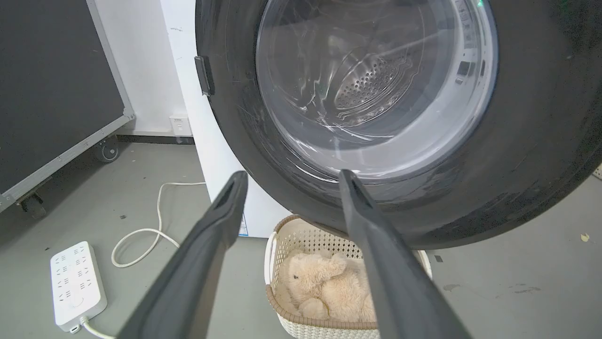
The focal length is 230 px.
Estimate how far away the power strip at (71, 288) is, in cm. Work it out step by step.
Physical size ~ 11.0 cm
Opposite edges: (53, 294), (101, 281)
Size in pixels = sqrt((101 - 53)**2 + (294 - 281)**2) = 50 px
Distance = focal length * physical size / size in pixels = 230 * 11.0 / 50 = 50.6 cm
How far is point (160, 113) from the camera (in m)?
1.06
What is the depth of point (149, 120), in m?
1.08
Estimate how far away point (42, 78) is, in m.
0.67
